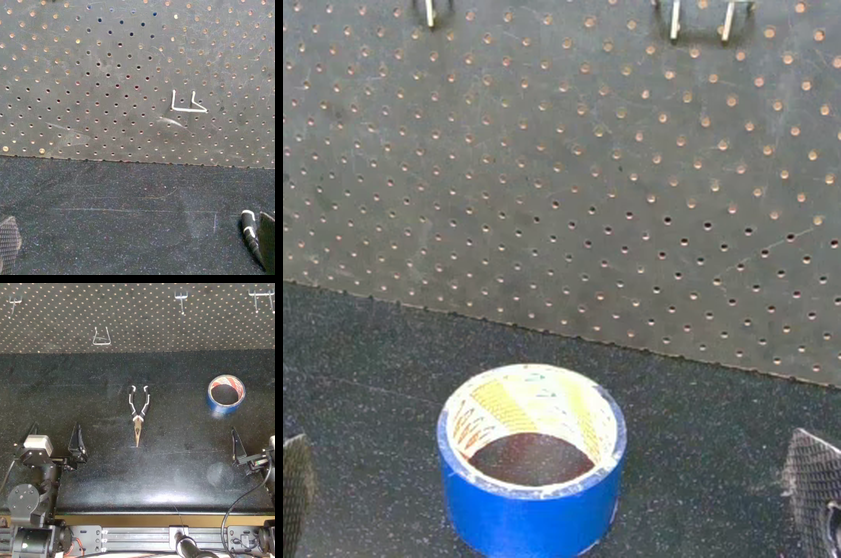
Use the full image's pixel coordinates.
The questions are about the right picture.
is the tape roll at pixel x=531, y=456 more right than the gripper fingers
(yes/no) -> no
How much farther forward along the gripper's axis is the tape roll at pixel x=531, y=456 than the fingertips? Round it. -> about 14 cm
Is moving up or moving down in the wrist cam view what aims the gripper at the tape roll at pixel x=531, y=456? -> down
